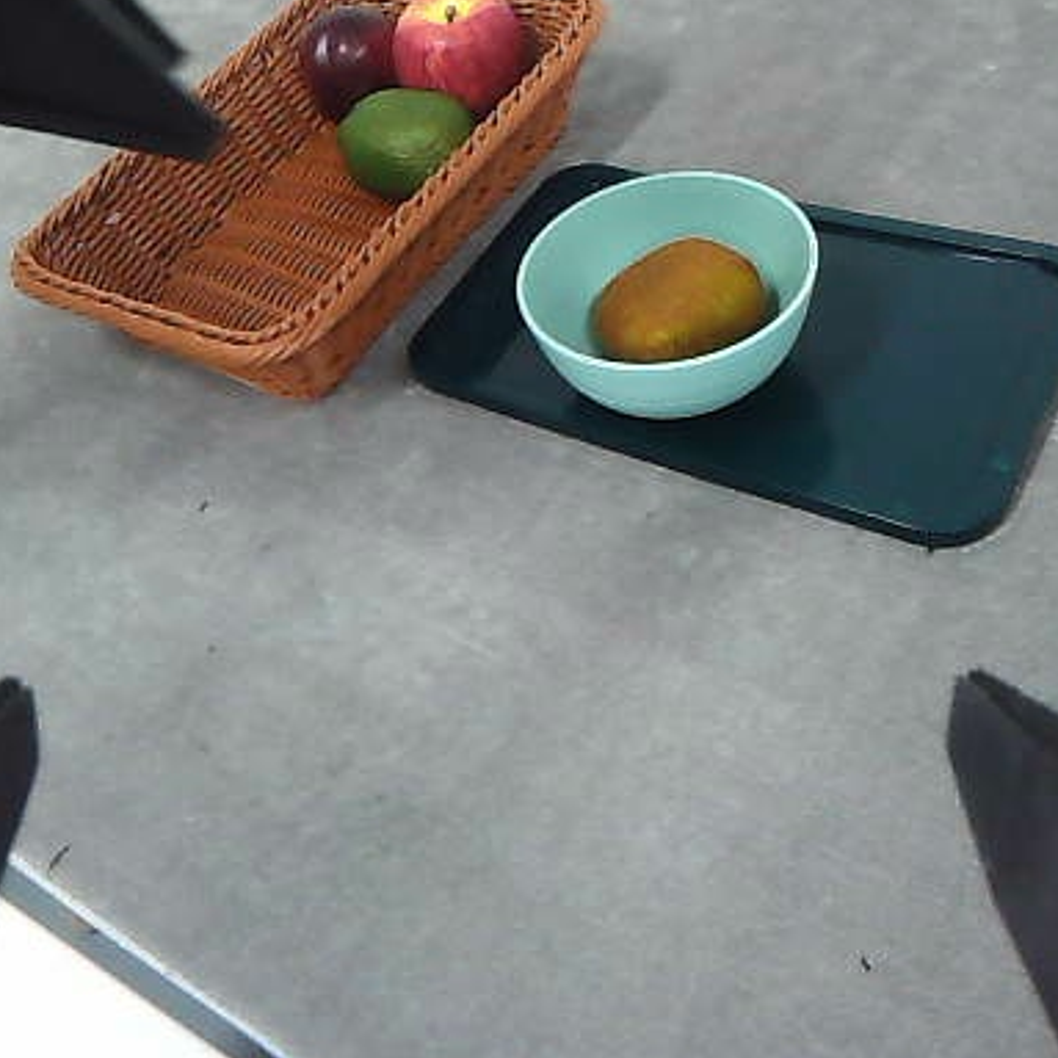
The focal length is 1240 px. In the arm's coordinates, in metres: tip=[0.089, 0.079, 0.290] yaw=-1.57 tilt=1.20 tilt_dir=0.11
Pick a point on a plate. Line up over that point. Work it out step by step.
Plate: at (912, 379)
Going straight down, the gripper lands: below the picture
Gap right in the picture: about 0.102 m
Gap up in the picture: about 0.305 m
Picture right, in the arm's axes = (cos(yaw), sin(yaw)) = (cos(-1.57), sin(-1.57)) = (0.001, -1.000)
Picture up, in the arm's axes = (-sin(yaw), cos(yaw)) = (1.000, 0.001)
Move = gap right * picture right + gap up * picture up = 0.102 * (0.001, -1.000) + 0.305 * (1.000, 0.001) = (0.305, -0.102) m
New position = tip + move = (0.089, 0.079) + (0.305, -0.102) = (0.394, -0.023) m
Length of the move = sqrt(0.305^2 + (-0.102)^2) = 0.322 m
Lined up before the move (within 0.02 m)? 0.322 >= 0.02, so no
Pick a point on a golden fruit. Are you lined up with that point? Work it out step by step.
Golden fruit: at (683, 299)
Going straight down, the gripper lands: below the picture
Gap right in the picture: about 0.020 m
Gap up in the picture: about 0.326 m
Picture right, in the arm's axes = (cos(yaw), sin(yaw)) = (cos(-1.57), sin(-1.57)) = (0.001, -1.000)
Picture up, in the arm's axes = (-sin(yaw), cos(yaw)) = (1.000, 0.001)
Move = gap right * picture right + gap up * picture up = 0.020 * (0.001, -1.000) + 0.326 * (1.000, 0.001) = (0.326, -0.020) m
New position = tip + move = (0.089, 0.079) + (0.326, -0.020) = (0.415, 0.059) m
Length of the move = sqrt(0.326^2 + (-0.020)^2) = 0.327 m
Lined up (within 0.02 m)? 0.327 >= 0.02, so no
